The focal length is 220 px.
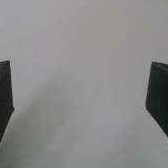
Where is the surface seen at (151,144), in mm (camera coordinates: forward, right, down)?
(171, 49, 44)

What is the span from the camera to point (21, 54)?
0.16 m

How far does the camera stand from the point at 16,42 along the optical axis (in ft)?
0.55

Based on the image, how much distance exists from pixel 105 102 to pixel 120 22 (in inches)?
4.13

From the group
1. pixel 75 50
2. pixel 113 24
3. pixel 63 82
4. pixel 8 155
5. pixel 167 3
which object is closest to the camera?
pixel 8 155

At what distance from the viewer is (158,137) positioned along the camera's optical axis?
0.18 metres

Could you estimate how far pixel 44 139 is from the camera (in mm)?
137

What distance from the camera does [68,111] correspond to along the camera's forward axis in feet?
0.51

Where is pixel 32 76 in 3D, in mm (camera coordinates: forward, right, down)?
(157, -37, -6)

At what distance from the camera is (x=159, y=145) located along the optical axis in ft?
0.57

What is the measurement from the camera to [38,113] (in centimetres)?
14.4

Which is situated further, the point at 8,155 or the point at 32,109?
the point at 32,109

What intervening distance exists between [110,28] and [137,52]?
35 millimetres

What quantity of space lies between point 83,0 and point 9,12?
87 mm

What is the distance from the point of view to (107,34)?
21.8 centimetres

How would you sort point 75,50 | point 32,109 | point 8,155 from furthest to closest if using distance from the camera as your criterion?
1. point 75,50
2. point 32,109
3. point 8,155

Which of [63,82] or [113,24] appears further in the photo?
[113,24]

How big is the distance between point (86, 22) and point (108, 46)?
3.2 cm

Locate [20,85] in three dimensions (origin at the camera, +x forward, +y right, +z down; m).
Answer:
(0.148, -0.044, 0.001)

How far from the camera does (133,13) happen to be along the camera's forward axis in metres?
0.26

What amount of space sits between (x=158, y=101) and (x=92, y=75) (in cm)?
8.5

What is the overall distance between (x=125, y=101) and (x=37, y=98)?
0.07m
